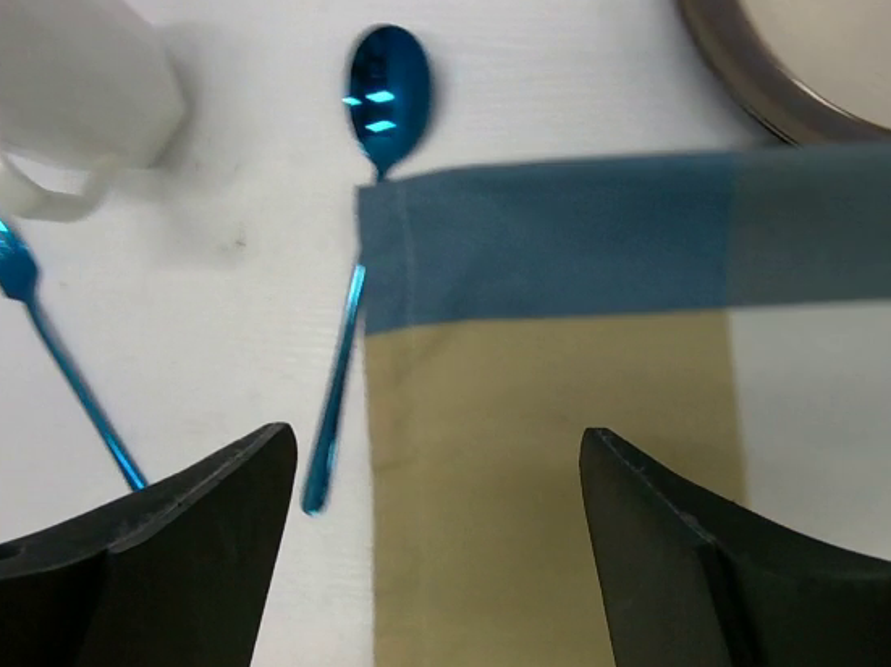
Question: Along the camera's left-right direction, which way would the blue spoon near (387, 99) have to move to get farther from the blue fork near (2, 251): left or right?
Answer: Right

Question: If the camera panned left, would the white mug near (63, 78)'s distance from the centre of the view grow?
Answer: No

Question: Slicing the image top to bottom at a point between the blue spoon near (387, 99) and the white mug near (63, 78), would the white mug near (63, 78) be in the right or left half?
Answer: Left

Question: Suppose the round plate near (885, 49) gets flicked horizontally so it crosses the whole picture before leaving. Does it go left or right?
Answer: Left

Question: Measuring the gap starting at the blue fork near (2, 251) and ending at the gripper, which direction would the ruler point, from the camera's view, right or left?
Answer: Right

